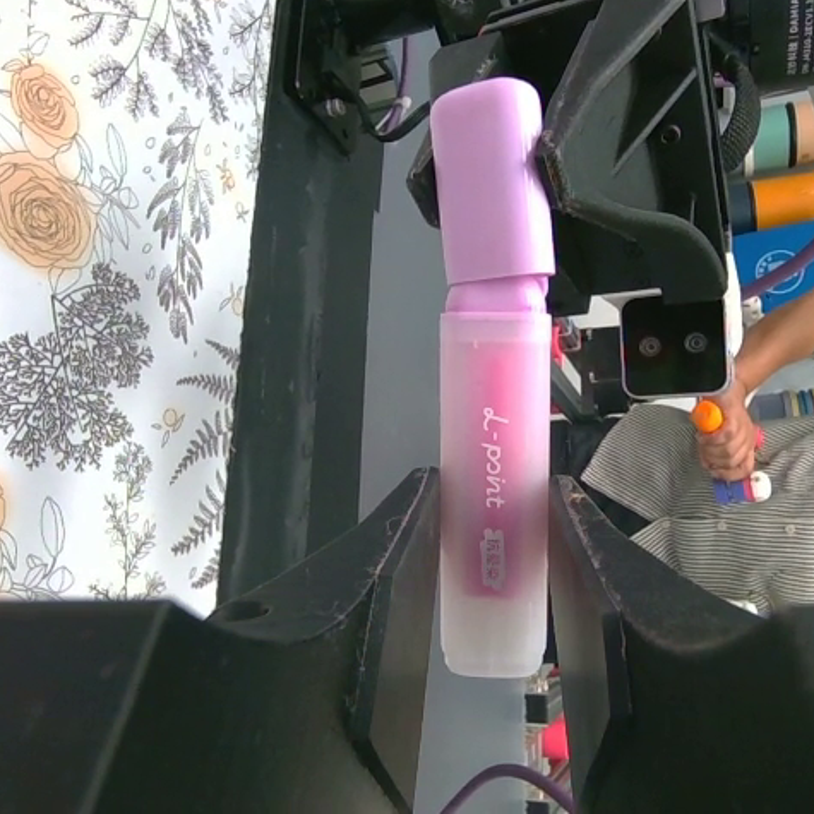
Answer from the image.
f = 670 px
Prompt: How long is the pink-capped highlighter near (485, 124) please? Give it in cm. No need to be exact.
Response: 12 cm

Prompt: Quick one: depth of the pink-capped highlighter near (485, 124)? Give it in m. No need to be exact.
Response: 0.14 m

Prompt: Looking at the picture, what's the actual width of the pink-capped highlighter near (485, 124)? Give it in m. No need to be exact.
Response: 0.02 m

